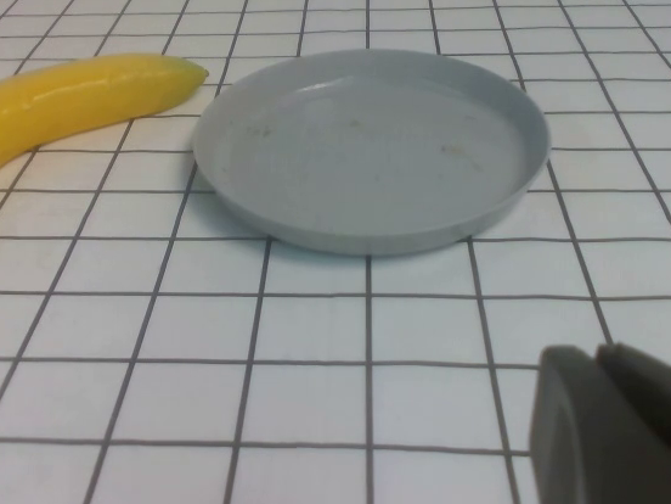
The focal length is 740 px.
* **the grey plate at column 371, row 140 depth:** 0.43 metres
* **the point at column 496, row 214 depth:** 0.36 metres
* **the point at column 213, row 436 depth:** 0.28 metres
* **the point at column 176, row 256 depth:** 0.36 metres
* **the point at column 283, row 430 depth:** 0.28 metres
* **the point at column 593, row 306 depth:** 0.33 metres
